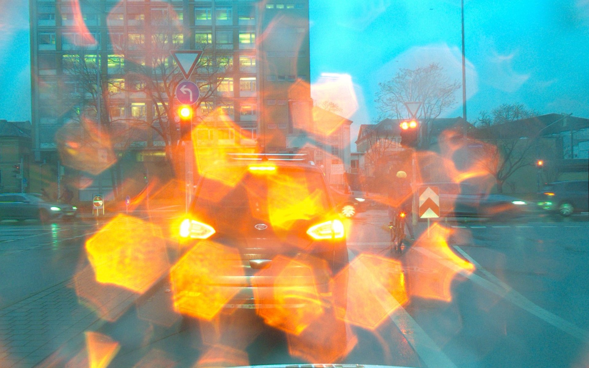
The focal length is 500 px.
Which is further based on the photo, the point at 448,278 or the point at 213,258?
the point at 448,278

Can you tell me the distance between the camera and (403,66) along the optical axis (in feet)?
50.5

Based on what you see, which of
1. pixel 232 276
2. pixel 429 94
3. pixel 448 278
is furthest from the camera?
pixel 429 94

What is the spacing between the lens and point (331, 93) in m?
15.7

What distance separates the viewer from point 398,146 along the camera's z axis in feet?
41.2

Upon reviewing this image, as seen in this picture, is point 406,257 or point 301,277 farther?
point 406,257

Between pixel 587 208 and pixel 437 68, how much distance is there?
33.6 ft

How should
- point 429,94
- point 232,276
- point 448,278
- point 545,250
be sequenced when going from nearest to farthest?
point 232,276 → point 545,250 → point 448,278 → point 429,94

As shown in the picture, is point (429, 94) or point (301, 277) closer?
point (301, 277)

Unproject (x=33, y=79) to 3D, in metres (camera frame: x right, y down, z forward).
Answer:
(-40.91, -14.91, 76.35)

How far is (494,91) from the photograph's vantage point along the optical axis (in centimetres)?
1195

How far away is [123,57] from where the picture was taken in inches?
474

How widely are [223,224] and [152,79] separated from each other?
8700 millimetres

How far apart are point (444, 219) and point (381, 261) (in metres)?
1.88

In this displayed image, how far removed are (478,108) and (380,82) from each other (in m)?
3.08

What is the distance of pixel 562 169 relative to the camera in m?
48.4

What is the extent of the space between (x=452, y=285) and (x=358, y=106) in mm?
6278

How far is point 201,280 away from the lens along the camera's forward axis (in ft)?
15.2

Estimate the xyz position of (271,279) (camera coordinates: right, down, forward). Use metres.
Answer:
(-0.26, 0.88, 4.64)

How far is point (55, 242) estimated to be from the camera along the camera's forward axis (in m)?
27.3

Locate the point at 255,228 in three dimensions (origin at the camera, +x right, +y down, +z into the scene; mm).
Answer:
(-422, 435, 4715)

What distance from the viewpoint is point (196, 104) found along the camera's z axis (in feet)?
41.2

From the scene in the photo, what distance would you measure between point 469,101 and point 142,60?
811cm
